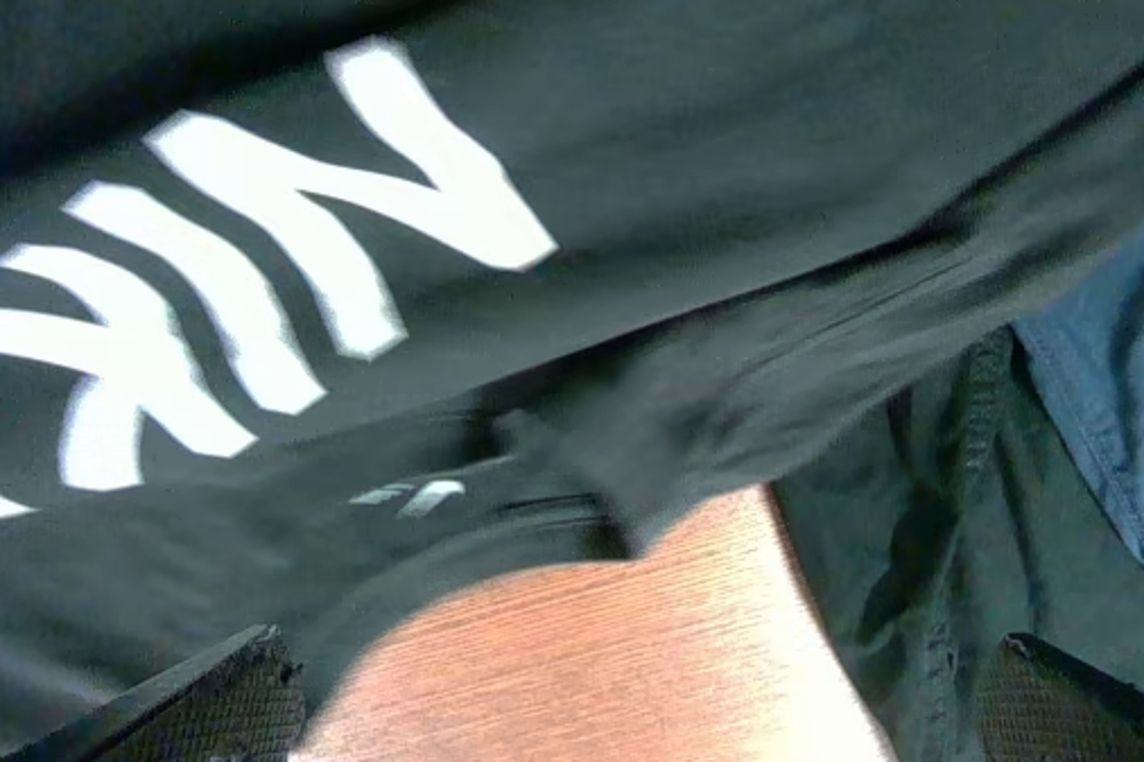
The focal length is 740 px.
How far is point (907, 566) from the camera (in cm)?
25.8
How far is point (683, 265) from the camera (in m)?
0.21
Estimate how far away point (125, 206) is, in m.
0.20
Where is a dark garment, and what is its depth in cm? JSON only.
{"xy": [948, 527], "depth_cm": 24.9}
